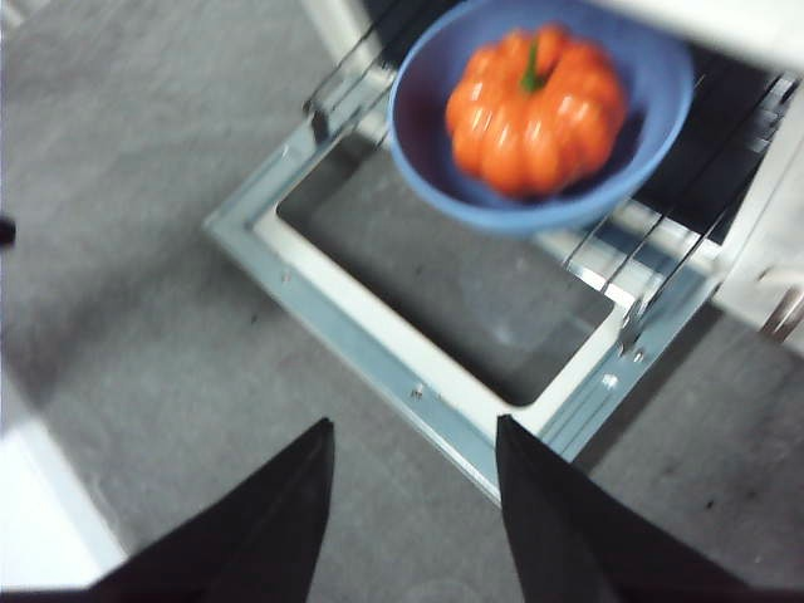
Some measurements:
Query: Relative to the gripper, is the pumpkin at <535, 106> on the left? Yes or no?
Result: no
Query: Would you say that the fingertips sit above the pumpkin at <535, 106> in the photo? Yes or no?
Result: No.
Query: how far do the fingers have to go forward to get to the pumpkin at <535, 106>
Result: About 6.3 in, forward only.
